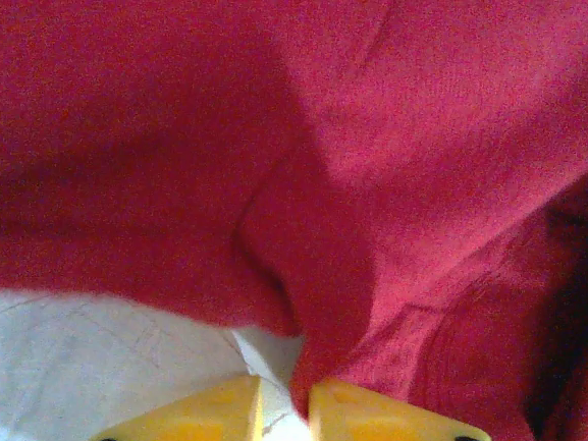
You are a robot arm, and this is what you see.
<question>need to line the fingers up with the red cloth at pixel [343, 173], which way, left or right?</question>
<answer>right</answer>
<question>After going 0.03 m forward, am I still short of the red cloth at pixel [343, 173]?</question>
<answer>no</answer>
